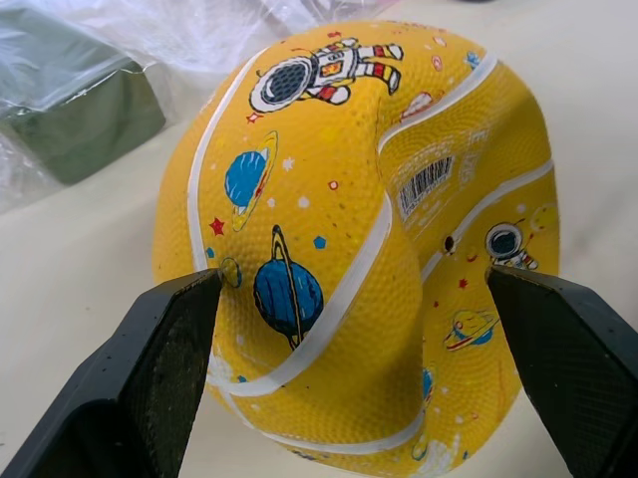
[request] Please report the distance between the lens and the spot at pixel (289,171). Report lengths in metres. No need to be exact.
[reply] Estimated at 0.09 m.
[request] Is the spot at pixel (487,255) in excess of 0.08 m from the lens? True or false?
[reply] True
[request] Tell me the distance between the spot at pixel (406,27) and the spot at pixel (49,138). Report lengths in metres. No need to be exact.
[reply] About 0.28 m apart.
